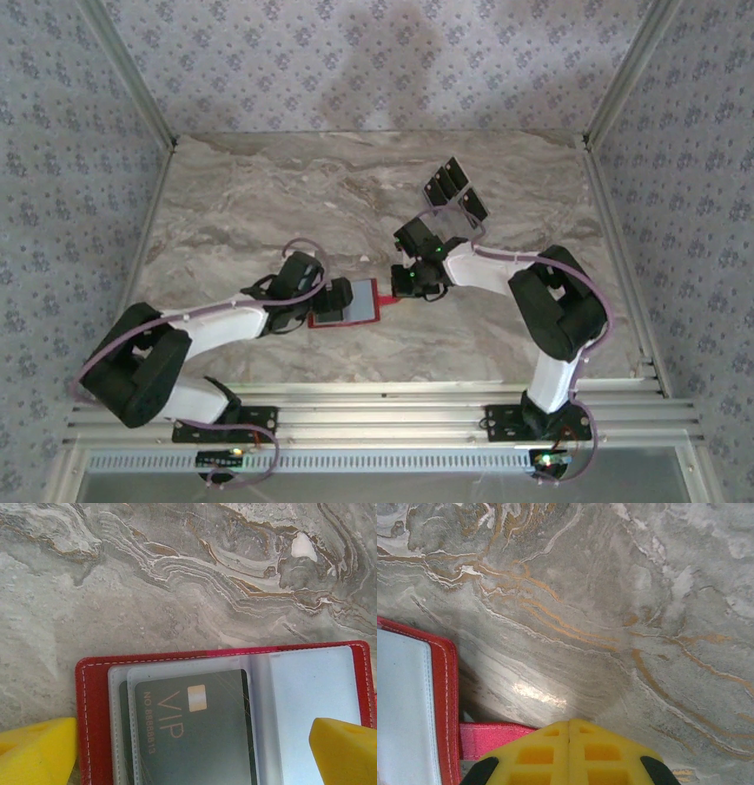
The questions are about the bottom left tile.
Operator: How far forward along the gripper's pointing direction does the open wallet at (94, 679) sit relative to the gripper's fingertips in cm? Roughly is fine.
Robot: 1 centimeter
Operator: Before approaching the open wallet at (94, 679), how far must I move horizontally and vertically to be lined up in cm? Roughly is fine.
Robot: left by 4 centimeters, up by 2 centimeters
